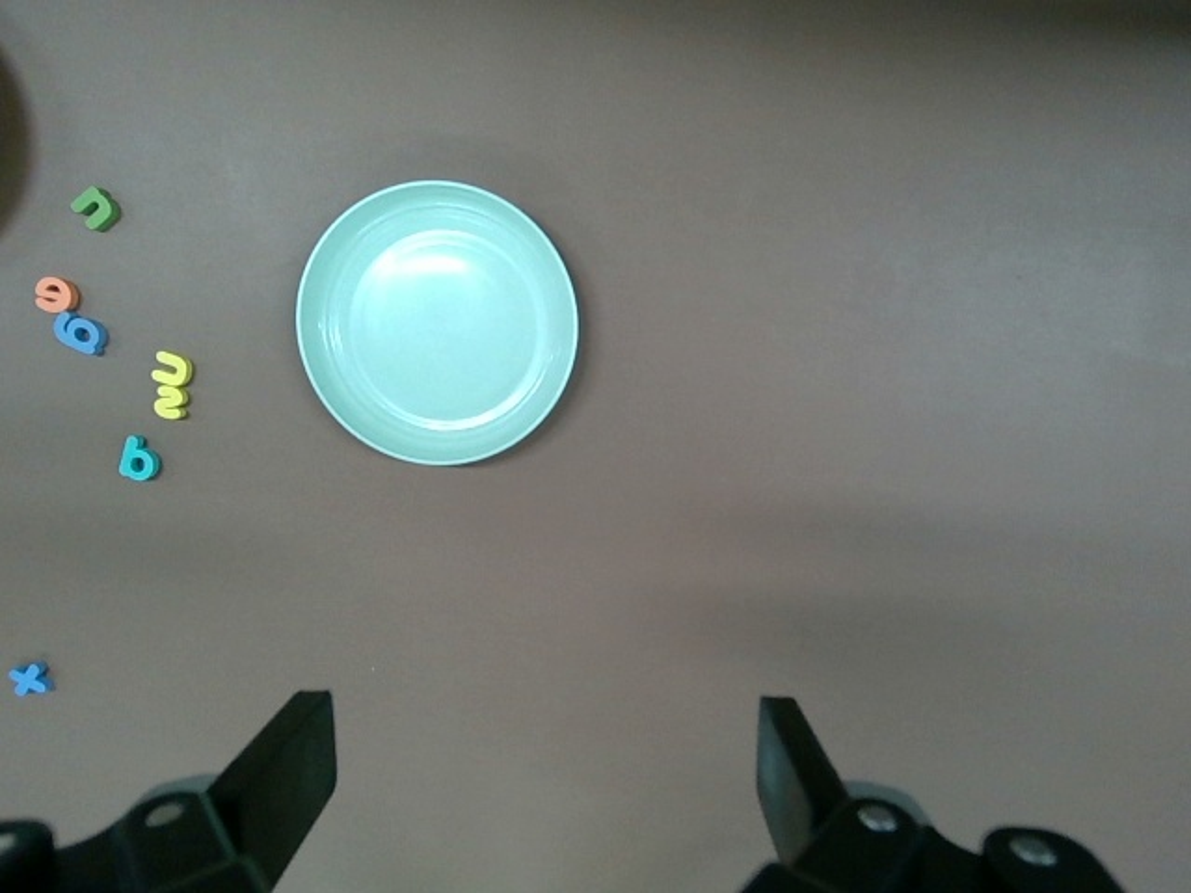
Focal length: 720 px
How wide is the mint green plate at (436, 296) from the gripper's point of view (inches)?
7.8 inches.

